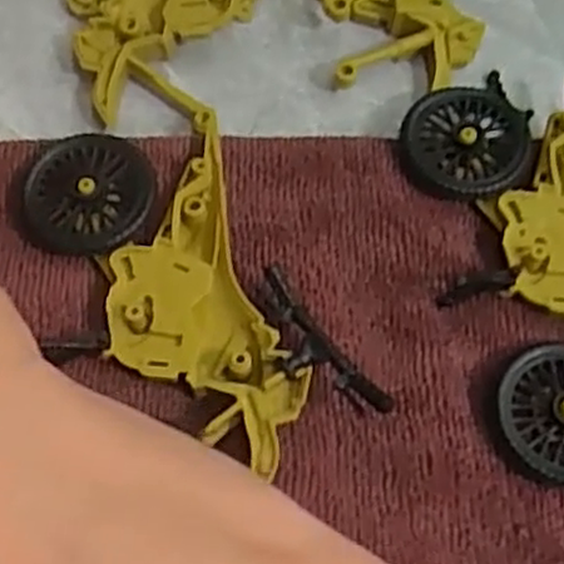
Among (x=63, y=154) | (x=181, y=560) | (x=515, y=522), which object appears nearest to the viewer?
(x=181, y=560)

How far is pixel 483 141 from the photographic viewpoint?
0.263 m

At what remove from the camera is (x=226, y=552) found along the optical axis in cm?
14.5

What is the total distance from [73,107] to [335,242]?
9.4 cm

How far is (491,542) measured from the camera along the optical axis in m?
0.227

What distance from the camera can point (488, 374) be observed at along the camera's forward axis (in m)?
0.244

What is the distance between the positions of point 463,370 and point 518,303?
0.083ft

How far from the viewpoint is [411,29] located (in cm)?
28.5

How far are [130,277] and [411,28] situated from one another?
0.411 feet

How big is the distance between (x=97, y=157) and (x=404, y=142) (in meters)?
0.092

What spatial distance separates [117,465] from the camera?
0.479 feet

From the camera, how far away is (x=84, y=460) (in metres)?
0.144

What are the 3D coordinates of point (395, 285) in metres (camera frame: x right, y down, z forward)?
(0.032, 0.001, 0.251)

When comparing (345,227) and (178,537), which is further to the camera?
(345,227)

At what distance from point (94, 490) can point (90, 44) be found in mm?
174

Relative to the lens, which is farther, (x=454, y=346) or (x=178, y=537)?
(x=454, y=346)

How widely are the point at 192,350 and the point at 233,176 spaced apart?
57 millimetres

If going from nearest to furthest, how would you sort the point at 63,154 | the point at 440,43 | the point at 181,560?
1. the point at 181,560
2. the point at 63,154
3. the point at 440,43

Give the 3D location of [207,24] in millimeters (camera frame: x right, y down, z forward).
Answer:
(-24, -82, 276)

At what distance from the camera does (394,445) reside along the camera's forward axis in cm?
23.4

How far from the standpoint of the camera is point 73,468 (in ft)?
0.468

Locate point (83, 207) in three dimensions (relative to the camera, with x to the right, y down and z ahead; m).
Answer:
(-0.056, -0.021, 0.246)

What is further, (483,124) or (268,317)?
(483,124)
